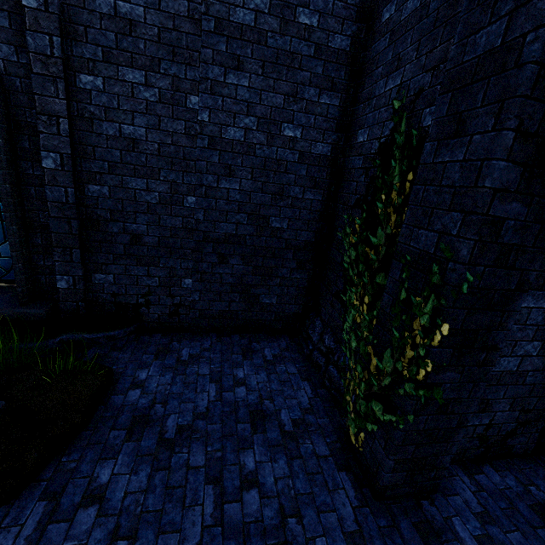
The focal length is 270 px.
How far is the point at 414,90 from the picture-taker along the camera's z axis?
123 inches

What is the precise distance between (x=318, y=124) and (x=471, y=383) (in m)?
4.25

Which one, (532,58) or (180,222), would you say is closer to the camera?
(532,58)

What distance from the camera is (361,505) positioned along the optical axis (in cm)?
284

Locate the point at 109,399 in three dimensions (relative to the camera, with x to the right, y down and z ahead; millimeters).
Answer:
(-2207, 1723, 3688)

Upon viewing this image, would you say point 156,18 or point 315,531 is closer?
point 315,531

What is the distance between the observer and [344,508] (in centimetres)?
279

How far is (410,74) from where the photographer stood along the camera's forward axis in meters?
3.20

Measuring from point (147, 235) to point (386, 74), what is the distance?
435cm

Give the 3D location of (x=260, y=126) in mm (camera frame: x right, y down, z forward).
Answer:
(-203, -2401, 4480)

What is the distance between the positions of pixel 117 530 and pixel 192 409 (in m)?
1.41

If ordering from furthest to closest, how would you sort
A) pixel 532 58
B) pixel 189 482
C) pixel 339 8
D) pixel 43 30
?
pixel 339 8 → pixel 43 30 → pixel 189 482 → pixel 532 58

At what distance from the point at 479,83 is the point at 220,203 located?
12.1 feet

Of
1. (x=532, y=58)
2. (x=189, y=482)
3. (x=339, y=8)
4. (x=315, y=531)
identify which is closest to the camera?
(x=532, y=58)

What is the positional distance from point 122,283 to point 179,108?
3081 mm

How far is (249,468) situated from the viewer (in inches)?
120

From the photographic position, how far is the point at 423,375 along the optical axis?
2400 millimetres

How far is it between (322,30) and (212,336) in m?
5.53

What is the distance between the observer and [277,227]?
5090 mm

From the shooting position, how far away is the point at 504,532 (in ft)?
9.09

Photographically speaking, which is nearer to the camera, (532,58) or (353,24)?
(532,58)

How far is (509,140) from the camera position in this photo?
5.96 feet

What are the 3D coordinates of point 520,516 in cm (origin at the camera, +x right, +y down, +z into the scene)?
(268, 264, 294)
